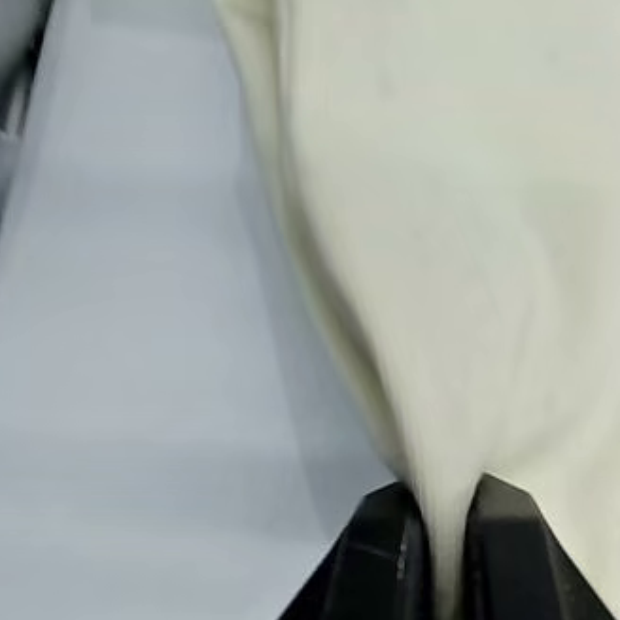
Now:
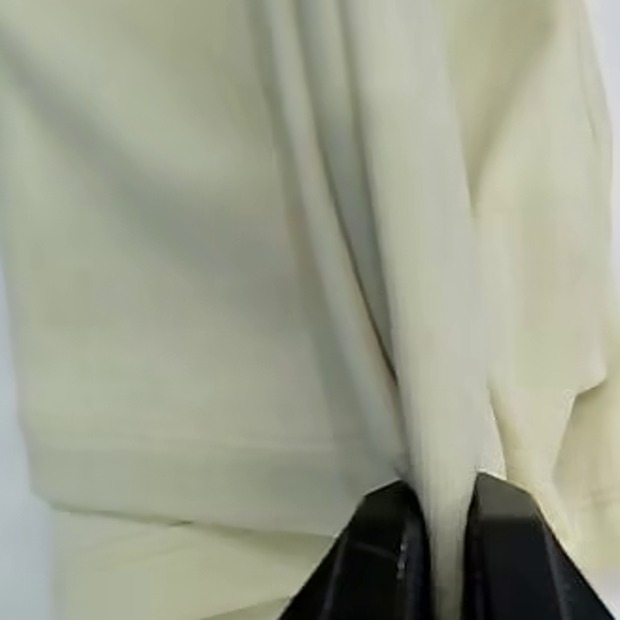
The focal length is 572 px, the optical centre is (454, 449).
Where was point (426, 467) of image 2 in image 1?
moved
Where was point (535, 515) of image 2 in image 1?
on the gripper
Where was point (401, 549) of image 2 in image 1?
on the gripper
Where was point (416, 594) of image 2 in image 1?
on the gripper
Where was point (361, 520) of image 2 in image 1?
on the gripper
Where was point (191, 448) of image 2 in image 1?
out of view
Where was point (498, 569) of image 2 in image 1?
on the gripper
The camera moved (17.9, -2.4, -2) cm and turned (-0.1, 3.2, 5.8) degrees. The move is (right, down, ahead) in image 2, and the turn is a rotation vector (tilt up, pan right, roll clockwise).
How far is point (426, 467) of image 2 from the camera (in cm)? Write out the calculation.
Match in image 1: it moved, so can't triangulate
Depth ≈ 7.9 cm
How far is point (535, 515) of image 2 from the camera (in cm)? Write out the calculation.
Match in image 1: it moves with the camera, so can't triangulate
Depth ≈ 7.3 cm
